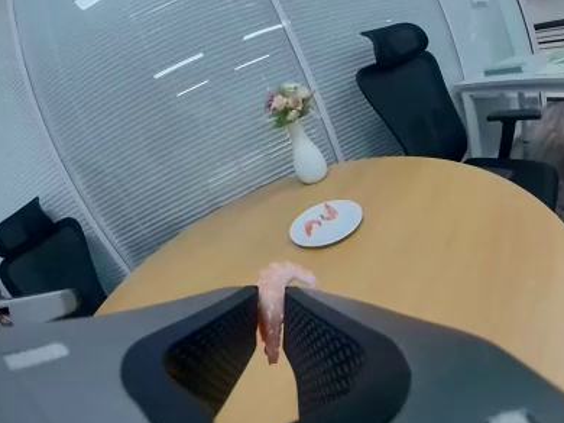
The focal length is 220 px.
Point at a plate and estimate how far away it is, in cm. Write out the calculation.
Pixel: (324, 223)
Endpoints: (289, 235), (362, 211)
Apparent span = sqrt((362 - 289)^2 + (235 - 211)^2) = 77 px
Real span: about 15.4 cm
Depth = focal length * real span / apparent span = 220 * 15.4 / 77 = 44.0 cm
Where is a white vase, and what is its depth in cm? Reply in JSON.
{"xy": [308, 160], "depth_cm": 66.2}
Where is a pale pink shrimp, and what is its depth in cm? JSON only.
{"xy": [276, 275], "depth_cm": 12.3}
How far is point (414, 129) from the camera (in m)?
0.749
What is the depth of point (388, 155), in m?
1.017
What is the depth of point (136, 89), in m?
0.753
